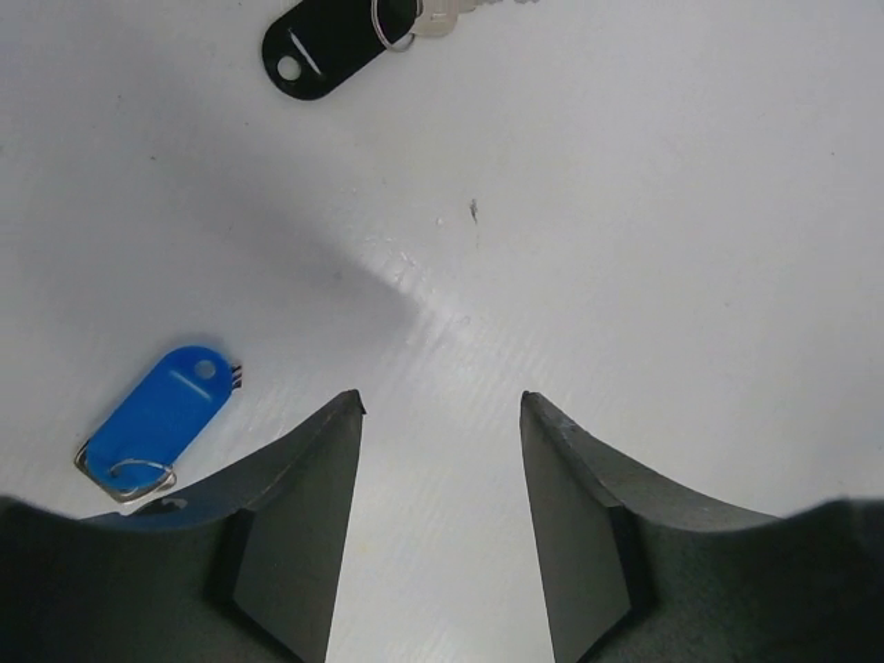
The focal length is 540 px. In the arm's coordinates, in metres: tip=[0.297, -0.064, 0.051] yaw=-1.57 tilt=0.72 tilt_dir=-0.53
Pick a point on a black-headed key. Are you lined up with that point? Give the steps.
Black-headed key: pixel (325, 50)
Going straight down, the gripper lands at: (395, 362)
Gap right in the image ≈ -0.019 m
Gap up in the image ≈ 0.093 m
Image right, in the arm's axes = (cos(yaw), sin(yaw)) = (cos(-1.57), sin(-1.57)) = (0.001, -1.000)
Image up, in the arm's axes = (-sin(yaw), cos(yaw)) = (1.000, 0.001)
Move = gap right × image right + gap up × image up = -0.019 × (0.001, -1.000) + 0.093 × (1.000, 0.001) = (0.093, 0.019) m
Goal = tip + move = (0.297, -0.064) + (0.093, 0.019) = (0.390, -0.045) m
Length of the move = √(0.093² + 0.019²) = 0.095 m
Lined up (within 0.02 m)? 0.095 ≥ 0.02, so no
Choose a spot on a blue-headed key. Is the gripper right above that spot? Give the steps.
Blue-headed key: pixel (158, 420)
Going straight down, the gripper lands at: (395, 362)
Gap right in the image ≈ -0.073 m
Gap up in the image ≈ -0.007 m
Image right, in the arm's axes = (cos(yaw), sin(yaw)) = (cos(-1.57), sin(-1.57)) = (0.001, -1.000)
Image up, in the arm's axes = (-sin(yaw), cos(yaw)) = (1.000, 0.001)
Move = gap right × image right + gap up × image up = -0.073 × (0.001, -1.000) + (-0.007) × (1.000, 0.001) = (-0.007, 0.073) m
Goal = tip + move = (0.297, -0.064) + (-0.007, 0.073) = (0.290, 0.009) m
Length of the move = √((-0.007)² + 0.073²) = 0.073 m
Lined up (within 0.02 m)? 0.073 ≥ 0.02, so no
